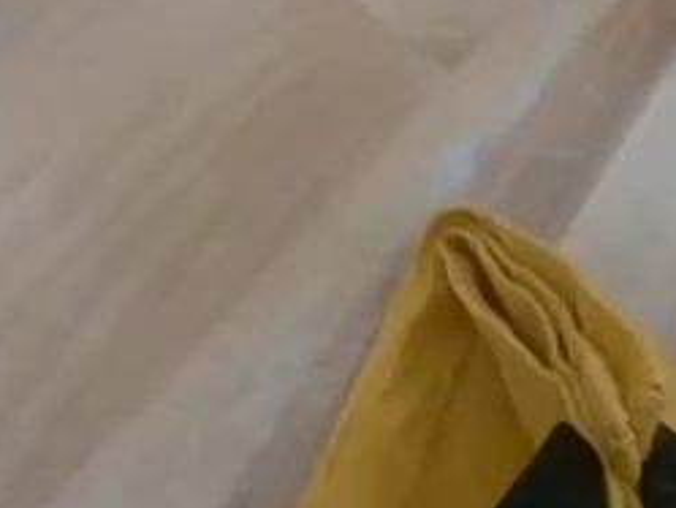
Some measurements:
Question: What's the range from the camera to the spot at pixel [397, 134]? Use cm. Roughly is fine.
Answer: roughly 21 cm

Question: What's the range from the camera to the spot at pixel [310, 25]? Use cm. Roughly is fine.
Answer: roughly 22 cm

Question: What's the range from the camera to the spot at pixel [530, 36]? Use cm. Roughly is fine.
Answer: roughly 24 cm

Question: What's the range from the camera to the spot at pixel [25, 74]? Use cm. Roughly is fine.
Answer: roughly 19 cm

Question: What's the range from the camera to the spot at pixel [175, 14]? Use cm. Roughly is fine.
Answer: roughly 21 cm

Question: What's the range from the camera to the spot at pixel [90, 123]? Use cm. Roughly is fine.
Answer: roughly 19 cm

